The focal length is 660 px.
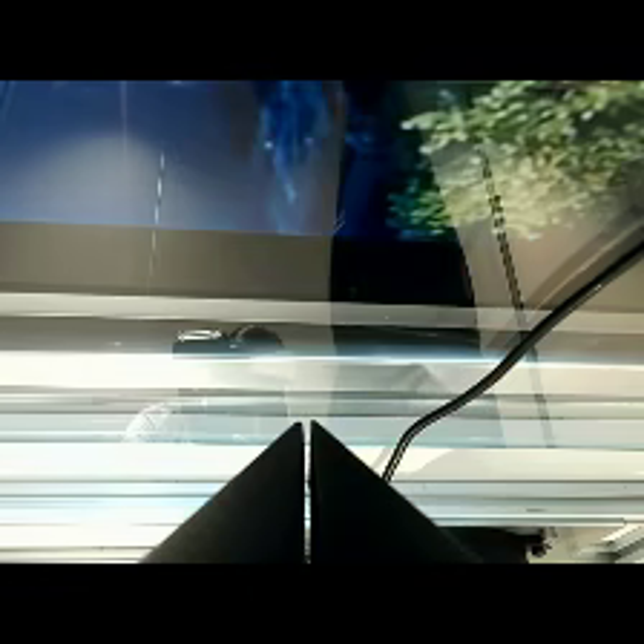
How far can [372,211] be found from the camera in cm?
32.7

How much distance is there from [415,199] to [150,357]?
0.206 meters

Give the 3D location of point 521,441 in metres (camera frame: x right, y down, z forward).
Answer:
(0.185, 0.064, 0.504)

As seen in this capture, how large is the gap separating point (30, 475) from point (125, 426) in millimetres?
91

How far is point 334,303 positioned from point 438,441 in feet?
0.525

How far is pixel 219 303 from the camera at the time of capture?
16.09 inches

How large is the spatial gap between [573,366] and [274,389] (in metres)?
0.215

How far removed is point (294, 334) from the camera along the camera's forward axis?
0.434 m

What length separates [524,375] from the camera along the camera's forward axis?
480mm

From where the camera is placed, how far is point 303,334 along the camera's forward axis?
0.434 metres

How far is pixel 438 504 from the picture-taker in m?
0.572

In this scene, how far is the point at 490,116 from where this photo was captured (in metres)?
0.279

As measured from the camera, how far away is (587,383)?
19.15 inches

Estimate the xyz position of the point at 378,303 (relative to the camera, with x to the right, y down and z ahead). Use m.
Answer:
(0.061, -0.034, 0.406)

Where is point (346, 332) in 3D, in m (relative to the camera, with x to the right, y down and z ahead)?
(0.044, -0.017, 0.436)

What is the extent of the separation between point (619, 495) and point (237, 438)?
1.141 ft

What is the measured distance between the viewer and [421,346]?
0.453 metres

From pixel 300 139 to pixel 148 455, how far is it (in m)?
0.281
